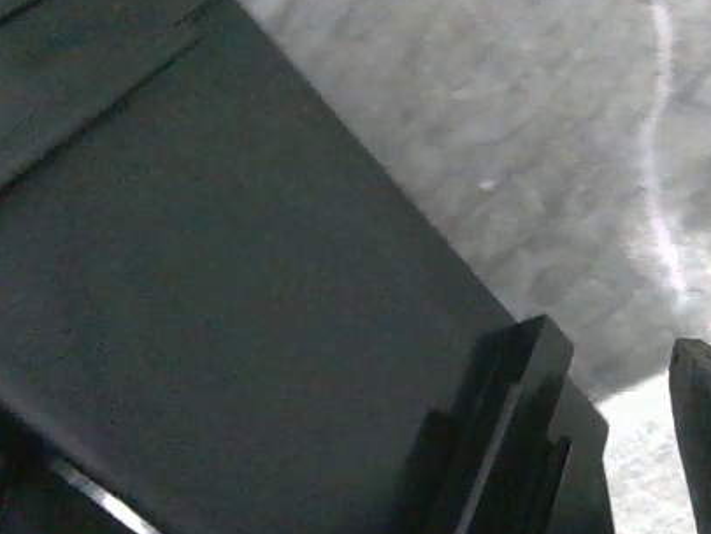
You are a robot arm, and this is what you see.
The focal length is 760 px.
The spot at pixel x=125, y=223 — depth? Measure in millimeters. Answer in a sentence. The depth at the spot at pixel x=125, y=223 is 104 millimetres.
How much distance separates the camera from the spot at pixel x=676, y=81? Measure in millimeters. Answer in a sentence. The spot at pixel x=676, y=81 lies at roughly 151 millimetres from the camera.
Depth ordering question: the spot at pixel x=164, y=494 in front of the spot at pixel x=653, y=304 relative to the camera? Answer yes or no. Yes
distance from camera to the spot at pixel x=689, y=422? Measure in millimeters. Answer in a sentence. The distance from the camera to the spot at pixel x=689, y=422 is 127 millimetres.
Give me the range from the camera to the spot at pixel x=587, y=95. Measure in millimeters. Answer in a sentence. The spot at pixel x=587, y=95 sits 159 millimetres from the camera.
